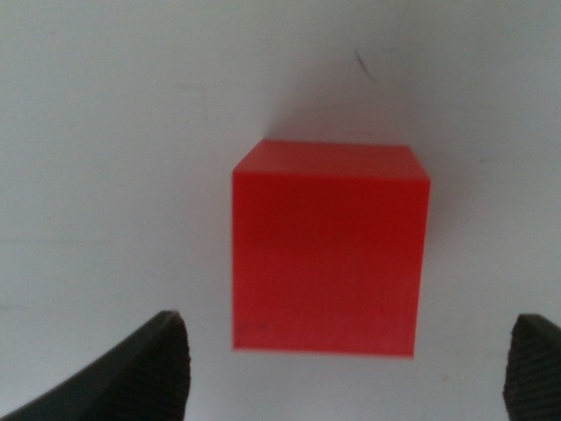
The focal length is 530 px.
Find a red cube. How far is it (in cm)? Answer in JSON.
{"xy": [331, 198], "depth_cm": 13.6}
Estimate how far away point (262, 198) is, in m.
0.14
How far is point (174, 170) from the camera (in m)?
0.18
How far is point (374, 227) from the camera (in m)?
0.14
